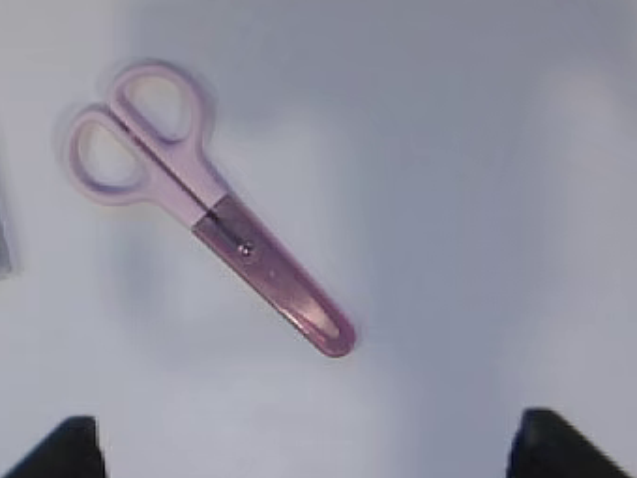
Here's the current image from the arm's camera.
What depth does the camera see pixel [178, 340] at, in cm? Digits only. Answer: 32.2
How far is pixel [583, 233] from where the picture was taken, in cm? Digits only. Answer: 32.0
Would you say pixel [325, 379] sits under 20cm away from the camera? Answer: No
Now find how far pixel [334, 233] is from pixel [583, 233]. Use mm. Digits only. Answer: 86
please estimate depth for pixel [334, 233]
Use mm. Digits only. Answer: 319
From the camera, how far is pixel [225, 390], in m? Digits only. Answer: 0.324
